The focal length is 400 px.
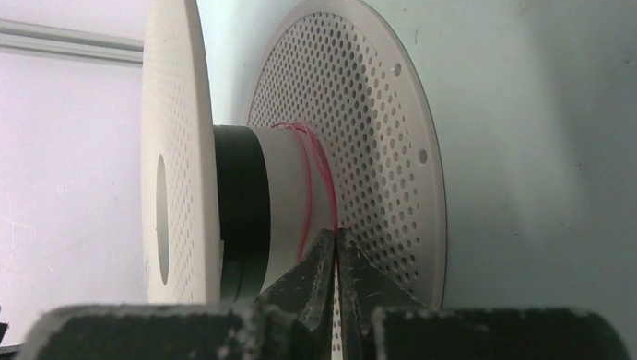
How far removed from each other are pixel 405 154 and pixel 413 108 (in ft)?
0.048

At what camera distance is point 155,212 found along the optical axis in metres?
0.195

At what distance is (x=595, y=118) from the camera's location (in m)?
0.074

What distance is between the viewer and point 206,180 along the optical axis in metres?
0.086

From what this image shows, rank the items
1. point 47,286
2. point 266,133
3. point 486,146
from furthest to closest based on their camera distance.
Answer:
point 47,286 > point 266,133 > point 486,146

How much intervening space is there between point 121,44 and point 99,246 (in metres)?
0.297

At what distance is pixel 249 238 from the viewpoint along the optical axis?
0.149 m

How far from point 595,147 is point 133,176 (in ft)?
1.959

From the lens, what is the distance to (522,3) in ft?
0.291

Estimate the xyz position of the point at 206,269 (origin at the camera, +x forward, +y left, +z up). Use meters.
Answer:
(0.084, 0.024, -0.019)

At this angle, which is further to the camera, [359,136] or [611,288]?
[359,136]

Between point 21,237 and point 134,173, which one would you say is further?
point 134,173

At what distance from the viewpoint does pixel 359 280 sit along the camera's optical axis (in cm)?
9.4

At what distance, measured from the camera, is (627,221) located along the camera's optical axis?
0.068m

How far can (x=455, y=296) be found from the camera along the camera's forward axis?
0.345ft

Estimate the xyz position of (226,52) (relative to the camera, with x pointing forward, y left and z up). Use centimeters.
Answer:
(33.2, 7.5, 10.5)

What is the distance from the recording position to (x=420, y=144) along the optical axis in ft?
0.382

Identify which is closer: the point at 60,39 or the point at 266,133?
the point at 266,133

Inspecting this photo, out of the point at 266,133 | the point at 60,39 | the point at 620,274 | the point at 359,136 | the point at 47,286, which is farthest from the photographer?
the point at 60,39

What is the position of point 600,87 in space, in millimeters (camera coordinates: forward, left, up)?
(73, -54, 18)

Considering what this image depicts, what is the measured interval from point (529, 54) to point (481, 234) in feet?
0.143

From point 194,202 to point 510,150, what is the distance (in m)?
0.075

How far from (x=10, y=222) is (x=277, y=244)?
50.4 centimetres
